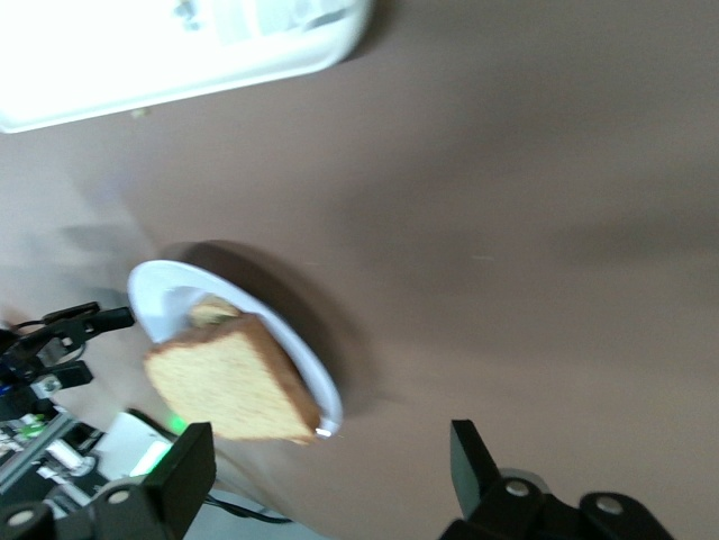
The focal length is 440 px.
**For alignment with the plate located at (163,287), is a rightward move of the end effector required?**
No

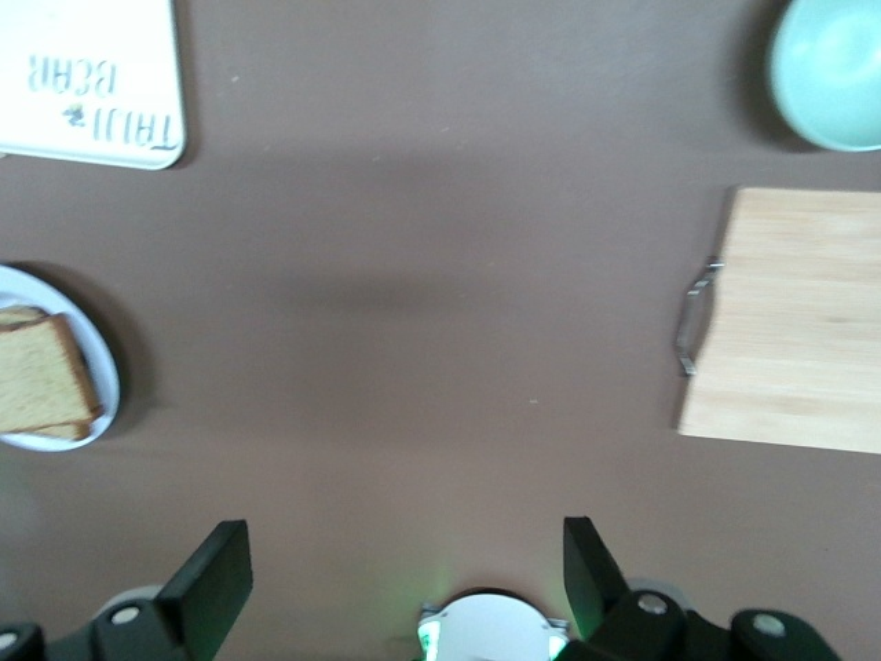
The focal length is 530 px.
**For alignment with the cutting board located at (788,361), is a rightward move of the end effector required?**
Yes

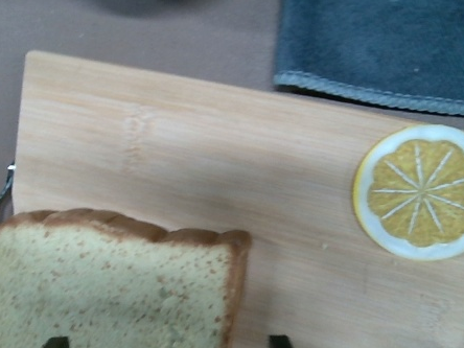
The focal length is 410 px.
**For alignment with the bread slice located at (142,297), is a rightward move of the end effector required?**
No

